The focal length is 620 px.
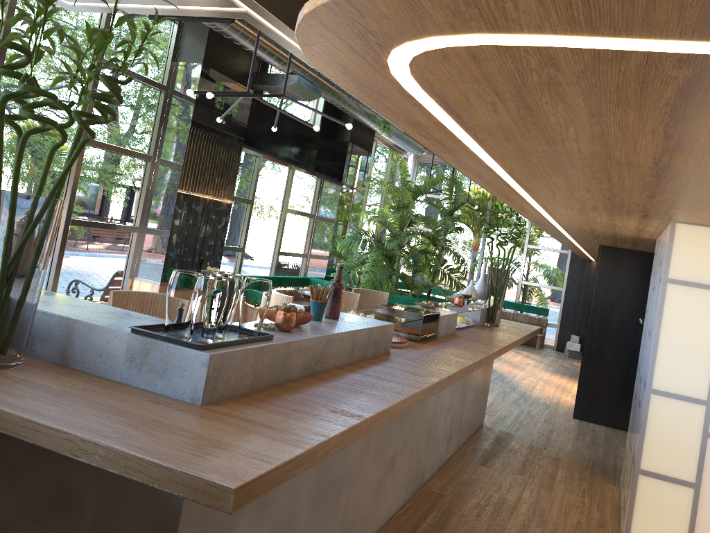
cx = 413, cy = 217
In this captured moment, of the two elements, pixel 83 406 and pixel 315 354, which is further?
pixel 315 354

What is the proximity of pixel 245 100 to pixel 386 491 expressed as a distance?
5599 millimetres

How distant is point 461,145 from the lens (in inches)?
93.5

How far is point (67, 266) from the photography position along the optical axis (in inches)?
243

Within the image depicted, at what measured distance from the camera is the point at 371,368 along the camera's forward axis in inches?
107

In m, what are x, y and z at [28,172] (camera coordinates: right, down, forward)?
(-3.53, -0.41, 5.64)

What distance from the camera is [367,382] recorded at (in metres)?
2.46

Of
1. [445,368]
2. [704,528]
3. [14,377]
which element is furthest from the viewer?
[704,528]

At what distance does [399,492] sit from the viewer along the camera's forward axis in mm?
3769

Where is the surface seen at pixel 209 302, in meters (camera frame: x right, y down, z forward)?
(-0.62, 0.26, 1.87)

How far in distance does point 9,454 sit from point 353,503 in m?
1.62

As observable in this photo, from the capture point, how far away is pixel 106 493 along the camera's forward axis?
186 cm

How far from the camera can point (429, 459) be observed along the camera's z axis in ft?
14.3

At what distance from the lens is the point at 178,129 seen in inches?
274

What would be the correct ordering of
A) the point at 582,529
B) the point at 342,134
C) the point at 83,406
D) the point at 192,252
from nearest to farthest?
the point at 83,406
the point at 582,529
the point at 192,252
the point at 342,134

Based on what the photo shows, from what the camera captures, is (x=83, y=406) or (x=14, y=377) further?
(x=14, y=377)

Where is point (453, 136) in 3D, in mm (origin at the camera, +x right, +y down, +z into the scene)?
(144, -292, 2224)

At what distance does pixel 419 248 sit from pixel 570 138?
9783 millimetres

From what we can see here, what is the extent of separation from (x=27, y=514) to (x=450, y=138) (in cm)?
186

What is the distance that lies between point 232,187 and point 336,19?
6915 millimetres

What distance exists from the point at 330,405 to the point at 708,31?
157cm

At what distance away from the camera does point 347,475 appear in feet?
9.60

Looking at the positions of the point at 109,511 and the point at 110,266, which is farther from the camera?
the point at 110,266
